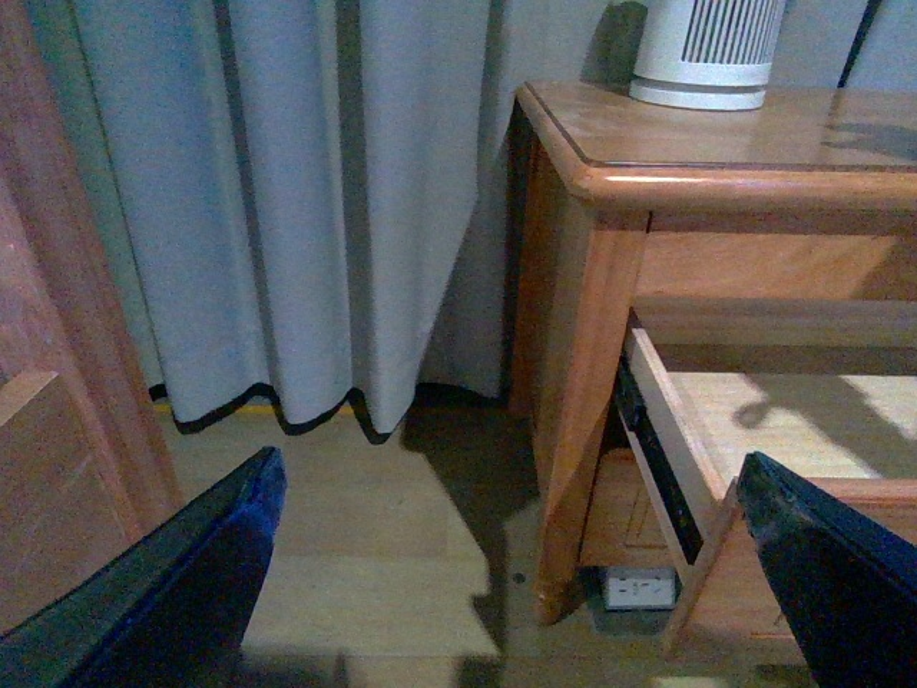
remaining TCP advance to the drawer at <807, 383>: 292 millimetres
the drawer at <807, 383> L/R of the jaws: right
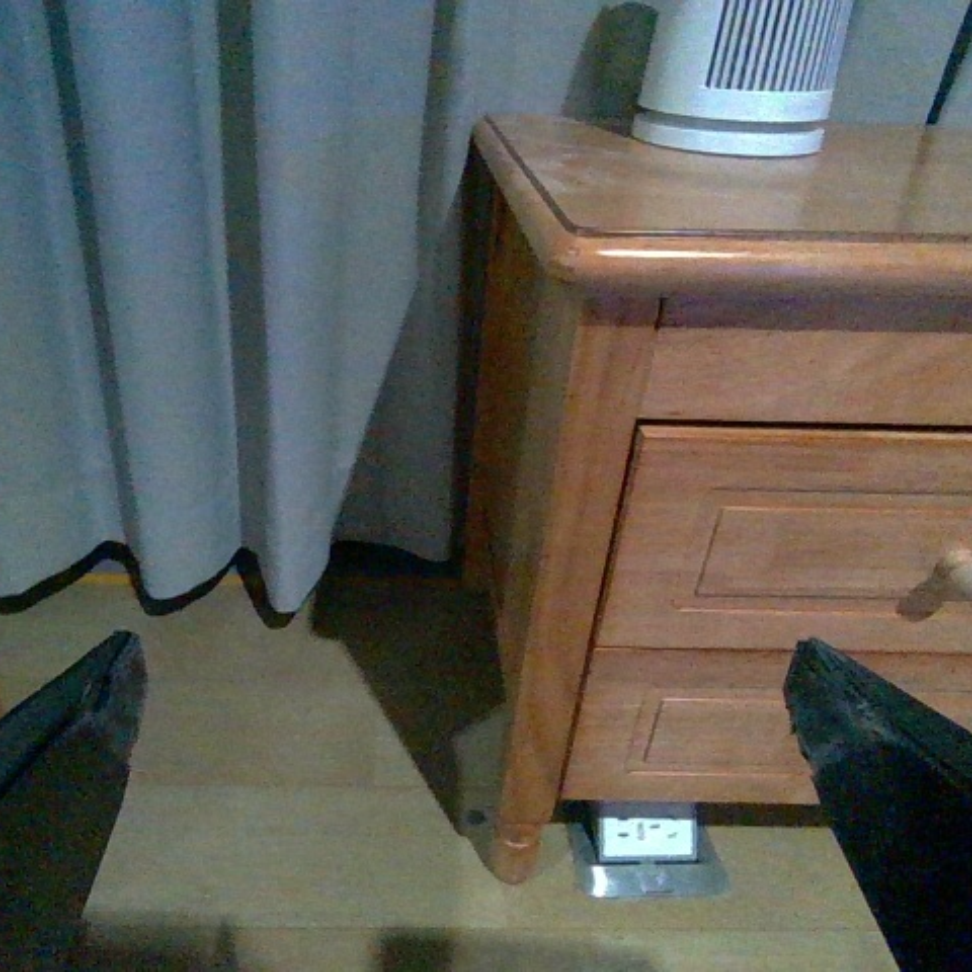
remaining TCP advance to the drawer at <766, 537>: 286 millimetres
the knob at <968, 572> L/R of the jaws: right
